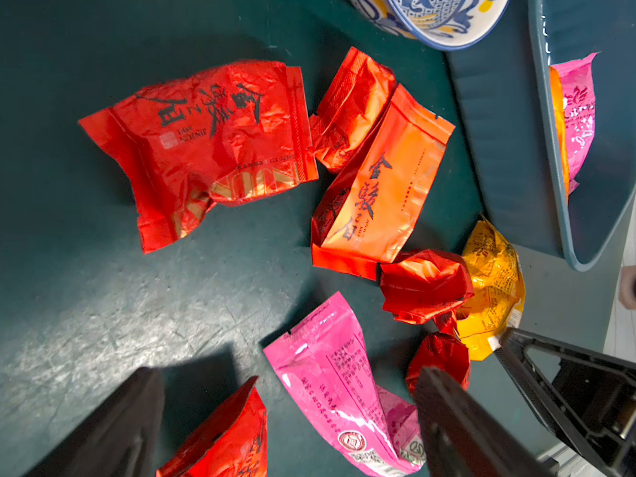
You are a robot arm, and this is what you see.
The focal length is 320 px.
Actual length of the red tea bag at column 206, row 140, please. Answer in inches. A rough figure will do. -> 3 in
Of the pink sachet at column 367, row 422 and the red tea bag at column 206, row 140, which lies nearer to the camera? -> the red tea bag
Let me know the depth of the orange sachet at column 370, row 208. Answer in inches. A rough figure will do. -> 7 in
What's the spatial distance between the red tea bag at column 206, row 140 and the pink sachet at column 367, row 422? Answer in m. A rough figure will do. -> 0.17 m
